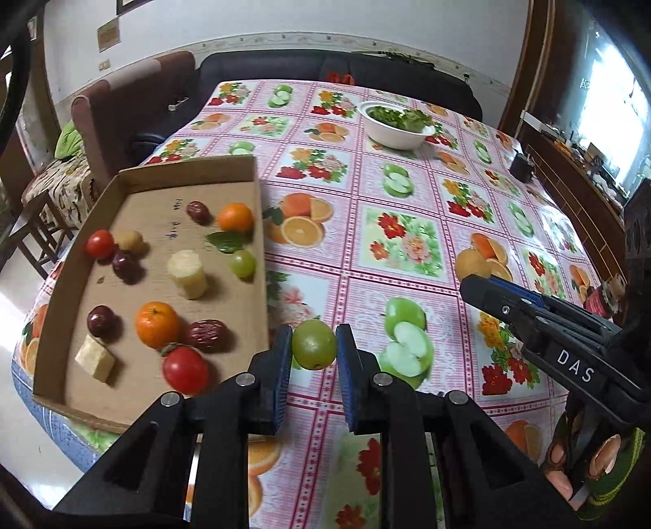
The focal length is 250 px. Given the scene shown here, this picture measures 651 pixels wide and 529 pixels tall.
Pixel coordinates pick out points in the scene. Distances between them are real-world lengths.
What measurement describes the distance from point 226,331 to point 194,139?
1.263 ft

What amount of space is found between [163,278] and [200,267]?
58mm

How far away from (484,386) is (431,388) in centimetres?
5.8

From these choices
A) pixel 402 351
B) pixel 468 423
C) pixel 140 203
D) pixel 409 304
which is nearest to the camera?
pixel 468 423

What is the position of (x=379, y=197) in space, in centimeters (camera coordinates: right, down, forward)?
(8.7, -9.2, 31.4)

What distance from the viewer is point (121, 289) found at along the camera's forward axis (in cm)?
19.1

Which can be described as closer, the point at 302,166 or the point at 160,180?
the point at 160,180

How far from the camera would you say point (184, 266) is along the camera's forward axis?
0.178 metres

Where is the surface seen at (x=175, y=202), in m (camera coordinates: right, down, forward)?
(-0.172, -0.081, 0.272)

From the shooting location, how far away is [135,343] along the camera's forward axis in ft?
0.535

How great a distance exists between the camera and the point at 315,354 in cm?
11.2

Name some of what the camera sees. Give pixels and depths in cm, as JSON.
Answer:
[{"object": "brown chair", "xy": [134, 118], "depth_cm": 95.1}, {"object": "cardboard tray", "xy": [256, 229], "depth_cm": 22.0}, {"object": "green grape", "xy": [314, 344], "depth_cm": 11.3}]

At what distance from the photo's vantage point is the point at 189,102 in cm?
123.3

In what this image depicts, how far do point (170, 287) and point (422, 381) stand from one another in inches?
9.04

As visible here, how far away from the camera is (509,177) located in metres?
0.425

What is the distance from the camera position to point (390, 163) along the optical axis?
367 millimetres

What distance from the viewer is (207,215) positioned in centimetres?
25.0

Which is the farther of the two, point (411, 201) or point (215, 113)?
point (215, 113)
